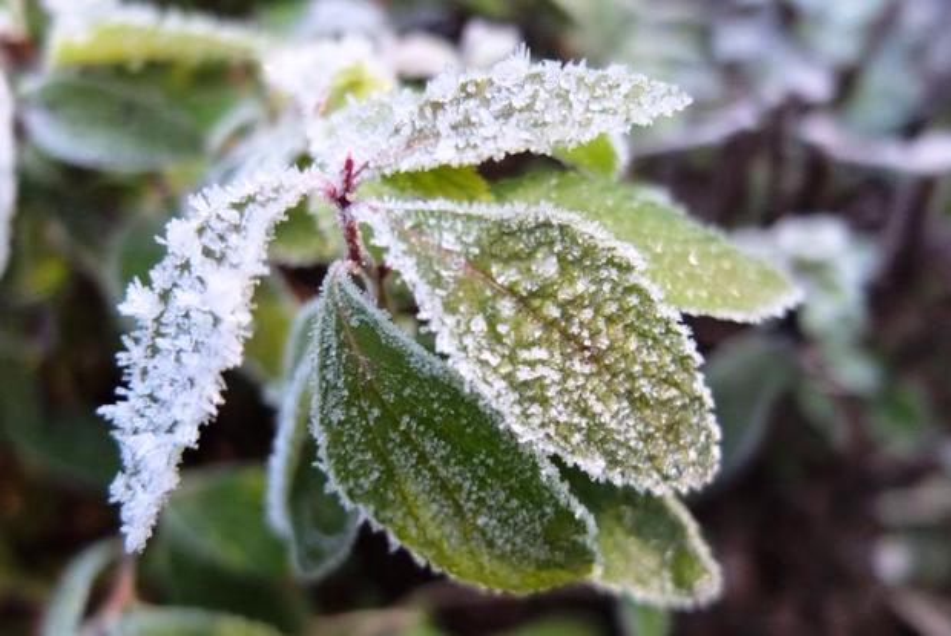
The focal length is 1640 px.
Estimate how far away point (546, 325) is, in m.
0.17
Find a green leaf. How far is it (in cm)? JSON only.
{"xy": [559, 336], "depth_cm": 17.5}
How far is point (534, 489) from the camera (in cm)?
17.9
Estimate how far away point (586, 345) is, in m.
0.17
